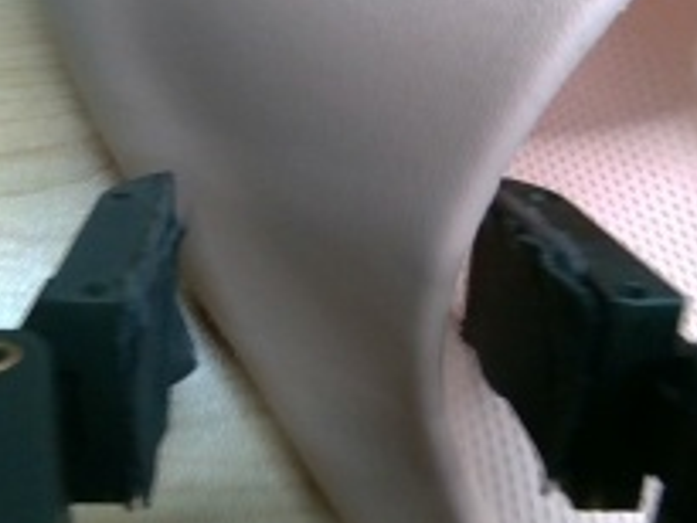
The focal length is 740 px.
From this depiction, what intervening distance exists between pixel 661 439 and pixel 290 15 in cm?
6.0

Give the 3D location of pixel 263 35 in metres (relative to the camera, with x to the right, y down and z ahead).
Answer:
(-0.011, -0.028, 0.090)

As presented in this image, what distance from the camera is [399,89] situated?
0.262 ft

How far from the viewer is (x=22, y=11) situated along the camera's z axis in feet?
0.430

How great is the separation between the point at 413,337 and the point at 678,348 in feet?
0.085

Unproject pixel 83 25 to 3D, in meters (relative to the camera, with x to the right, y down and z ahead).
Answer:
(-0.044, -0.039, 0.116)

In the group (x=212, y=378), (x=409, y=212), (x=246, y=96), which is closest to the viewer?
(x=409, y=212)

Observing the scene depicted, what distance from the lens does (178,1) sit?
9.9cm

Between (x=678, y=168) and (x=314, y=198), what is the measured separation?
0.074 metres

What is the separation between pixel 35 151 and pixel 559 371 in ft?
0.308

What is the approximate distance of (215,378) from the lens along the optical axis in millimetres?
123

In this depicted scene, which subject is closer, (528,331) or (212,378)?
(528,331)

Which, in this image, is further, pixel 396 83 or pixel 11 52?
pixel 11 52

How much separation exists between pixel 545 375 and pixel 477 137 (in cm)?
3.1

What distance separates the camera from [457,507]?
0.098 metres

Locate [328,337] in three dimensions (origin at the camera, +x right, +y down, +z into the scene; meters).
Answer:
(-0.003, 0.010, 0.103)

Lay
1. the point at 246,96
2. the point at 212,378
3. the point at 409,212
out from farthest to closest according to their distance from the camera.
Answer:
the point at 212,378, the point at 246,96, the point at 409,212

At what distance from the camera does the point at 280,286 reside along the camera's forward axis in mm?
105

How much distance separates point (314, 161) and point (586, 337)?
0.119 ft

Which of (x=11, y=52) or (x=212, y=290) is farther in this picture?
(x=11, y=52)

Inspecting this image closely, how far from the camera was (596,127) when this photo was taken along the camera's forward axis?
13.7 cm

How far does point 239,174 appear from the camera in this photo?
96mm

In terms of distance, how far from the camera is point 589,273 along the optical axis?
3.09 inches
